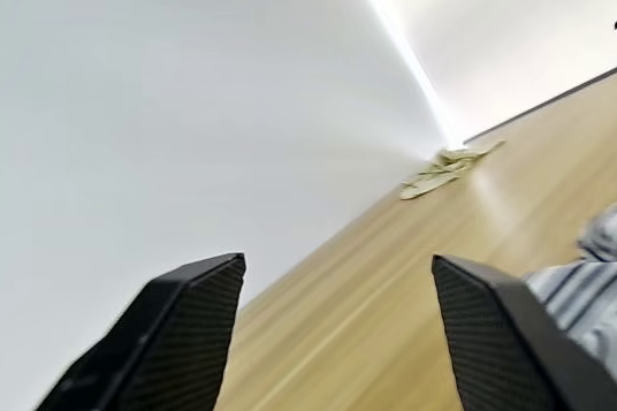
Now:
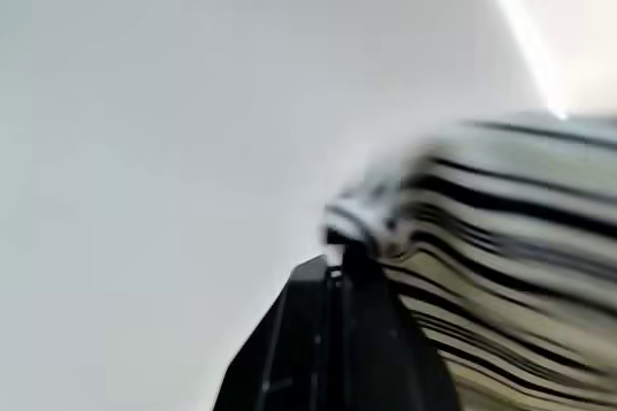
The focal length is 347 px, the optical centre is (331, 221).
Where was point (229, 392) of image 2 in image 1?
on the gripper
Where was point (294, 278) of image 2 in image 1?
on the gripper
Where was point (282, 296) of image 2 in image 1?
on the gripper
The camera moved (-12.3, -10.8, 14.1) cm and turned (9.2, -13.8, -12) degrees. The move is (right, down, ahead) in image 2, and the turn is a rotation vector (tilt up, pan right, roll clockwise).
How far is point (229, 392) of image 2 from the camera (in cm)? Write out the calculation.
In image 1: it moves with the camera, so can't triangulate
Estimated depth ≈ 5.9 cm
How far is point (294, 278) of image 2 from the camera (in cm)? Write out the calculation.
In image 1: it moves with the camera, so can't triangulate
Estimated depth ≈ 7.8 cm
